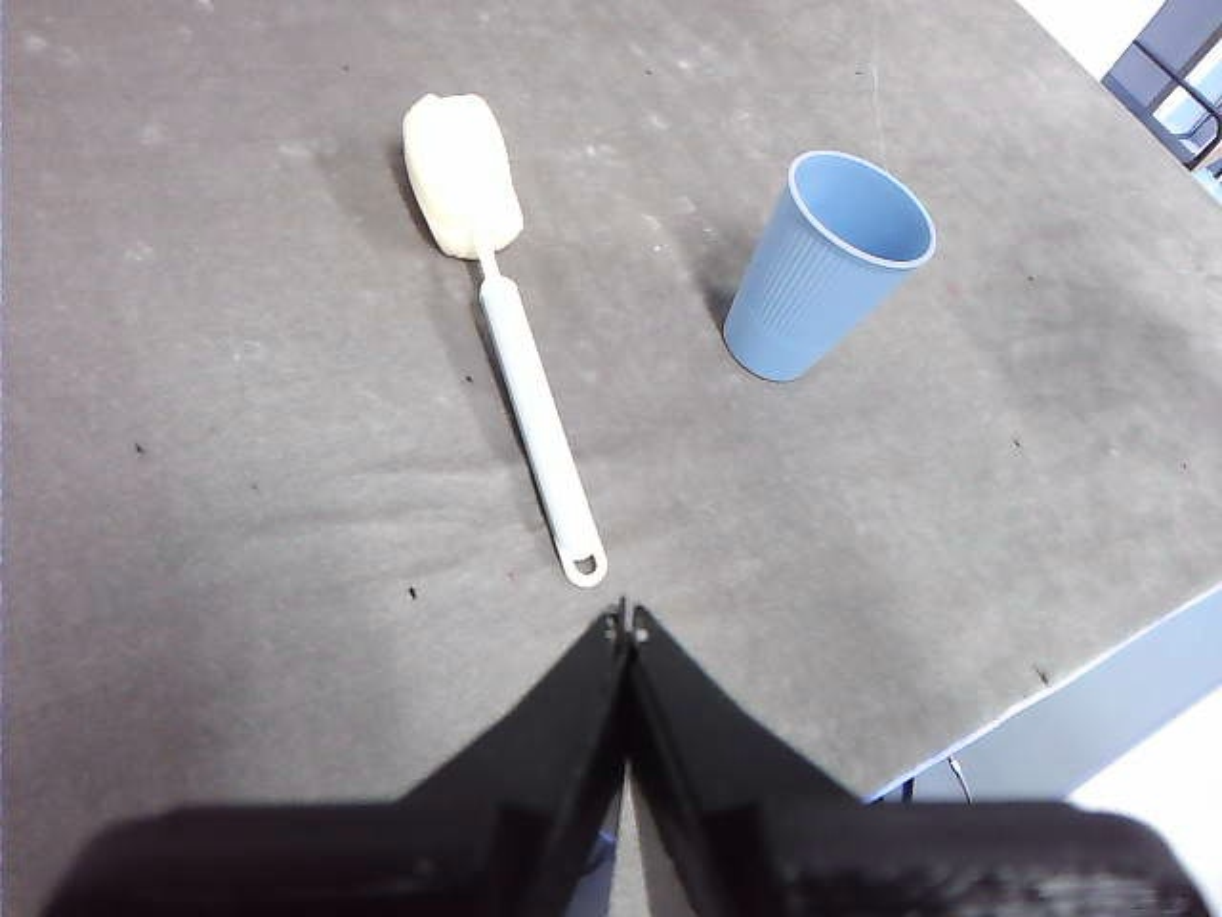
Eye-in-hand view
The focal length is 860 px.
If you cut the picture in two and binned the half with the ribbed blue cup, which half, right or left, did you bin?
right

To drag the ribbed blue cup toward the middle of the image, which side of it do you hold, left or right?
left

